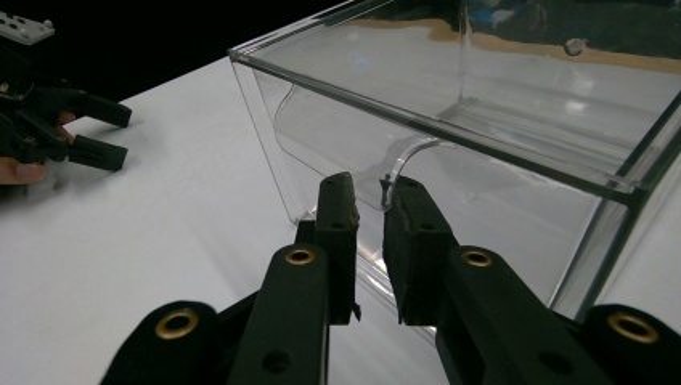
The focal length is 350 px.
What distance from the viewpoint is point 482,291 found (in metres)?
0.062

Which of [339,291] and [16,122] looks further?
[16,122]

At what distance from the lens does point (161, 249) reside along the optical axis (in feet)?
0.766

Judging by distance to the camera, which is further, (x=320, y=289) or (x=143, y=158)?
(x=143, y=158)

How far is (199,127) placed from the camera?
36.0 centimetres

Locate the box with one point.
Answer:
[482,137]

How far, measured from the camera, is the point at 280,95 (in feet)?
0.479

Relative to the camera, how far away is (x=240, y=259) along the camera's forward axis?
0.216 m

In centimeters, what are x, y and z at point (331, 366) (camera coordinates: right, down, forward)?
(-0.4, 7.9, 15.8)

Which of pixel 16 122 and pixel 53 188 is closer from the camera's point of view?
pixel 16 122

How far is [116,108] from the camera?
1.232ft

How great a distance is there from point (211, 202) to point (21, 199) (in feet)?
0.643

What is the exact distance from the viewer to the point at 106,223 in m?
0.265

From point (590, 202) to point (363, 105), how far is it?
0.053 m

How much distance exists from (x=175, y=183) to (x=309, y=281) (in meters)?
0.260

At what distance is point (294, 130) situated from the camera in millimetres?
158

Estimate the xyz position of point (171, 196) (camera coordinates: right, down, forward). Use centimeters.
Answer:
(-13.5, 0.4, 27.7)

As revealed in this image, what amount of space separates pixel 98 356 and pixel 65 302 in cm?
5.7
